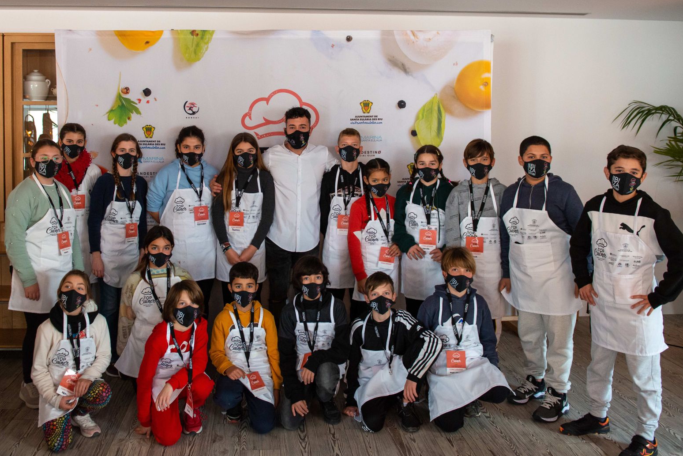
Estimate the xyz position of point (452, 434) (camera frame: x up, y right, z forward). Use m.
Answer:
(-1.09, 0.59, 2.88)

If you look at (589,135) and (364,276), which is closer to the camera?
(364,276)

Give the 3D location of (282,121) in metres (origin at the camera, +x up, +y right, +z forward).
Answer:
(0.78, -0.43, 3.99)

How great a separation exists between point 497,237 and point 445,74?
1400 mm

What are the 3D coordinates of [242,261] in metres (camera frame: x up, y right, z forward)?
(-0.19, -0.56, 3.09)

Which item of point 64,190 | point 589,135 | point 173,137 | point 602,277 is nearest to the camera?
point 602,277

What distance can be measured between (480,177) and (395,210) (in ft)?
1.86

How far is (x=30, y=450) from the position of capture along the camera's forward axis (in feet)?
8.90

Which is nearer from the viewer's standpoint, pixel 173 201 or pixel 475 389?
pixel 475 389

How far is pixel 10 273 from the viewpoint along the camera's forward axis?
406cm

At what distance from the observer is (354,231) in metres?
3.45

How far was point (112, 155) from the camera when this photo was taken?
359cm

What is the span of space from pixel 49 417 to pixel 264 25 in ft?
10.5

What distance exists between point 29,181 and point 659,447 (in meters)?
3.72

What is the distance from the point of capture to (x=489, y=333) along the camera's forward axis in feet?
9.98

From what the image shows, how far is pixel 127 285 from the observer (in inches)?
127

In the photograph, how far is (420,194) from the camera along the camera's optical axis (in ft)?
11.2

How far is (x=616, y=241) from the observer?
2.65 m

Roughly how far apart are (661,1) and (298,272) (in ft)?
11.6

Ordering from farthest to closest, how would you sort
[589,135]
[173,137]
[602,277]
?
[589,135] > [173,137] > [602,277]

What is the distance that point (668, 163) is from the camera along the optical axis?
482cm

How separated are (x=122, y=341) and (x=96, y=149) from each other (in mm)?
1444

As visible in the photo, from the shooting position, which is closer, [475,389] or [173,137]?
[475,389]
